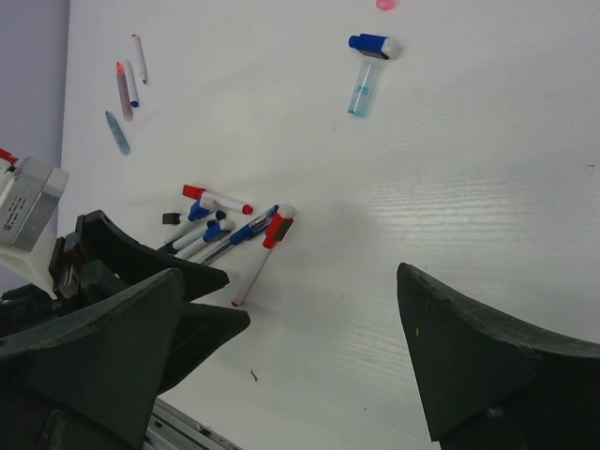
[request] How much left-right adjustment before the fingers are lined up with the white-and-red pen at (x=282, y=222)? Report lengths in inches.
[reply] 0.4 inches to the left
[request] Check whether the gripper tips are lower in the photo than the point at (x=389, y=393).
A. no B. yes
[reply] A.
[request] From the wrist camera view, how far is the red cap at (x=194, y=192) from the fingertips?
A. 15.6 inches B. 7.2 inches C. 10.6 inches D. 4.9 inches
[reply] C.
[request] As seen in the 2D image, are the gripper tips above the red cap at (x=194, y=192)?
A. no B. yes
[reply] A.
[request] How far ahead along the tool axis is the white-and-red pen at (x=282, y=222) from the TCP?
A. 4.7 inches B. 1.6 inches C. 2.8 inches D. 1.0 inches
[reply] A.
